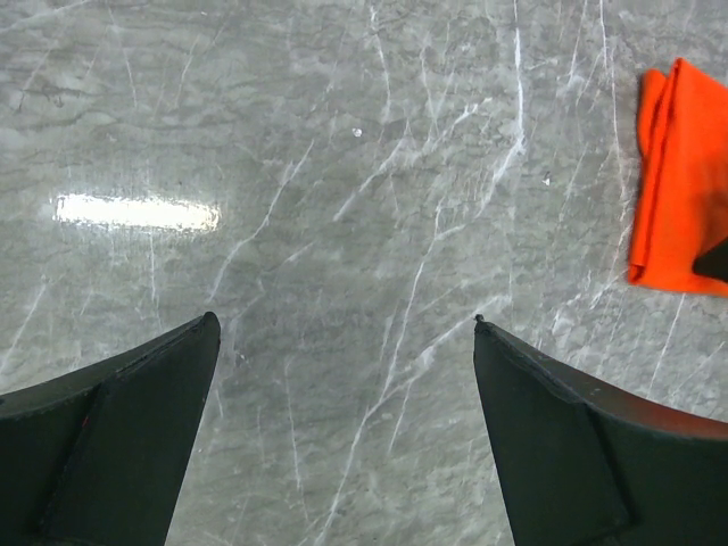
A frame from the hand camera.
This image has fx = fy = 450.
Quick one: depth of the spot at pixel (67, 404), in centimetres? Answer in a sentence. Answer: It's about 7.6 centimeters away.
Which is nearer to the camera, would you say: the spot at pixel (129, 383) or the spot at pixel (603, 341)? Tell me briefly. Answer: Going with the spot at pixel (129, 383).
Between the spot at pixel (129, 383) and the spot at pixel (67, 404), how far is it, in centimetres? Tell me briefly. Answer: approx 1.7 centimeters
Quick one: depth of the spot at pixel (94, 448), in centimetres? Tell me briefly. Answer: Roughly 8.2 centimeters.
Report the depth value at the spot at pixel (137, 188). (in centimetres) Answer in a sentence. Answer: The camera is 27.8 centimeters from the spot at pixel (137, 188).
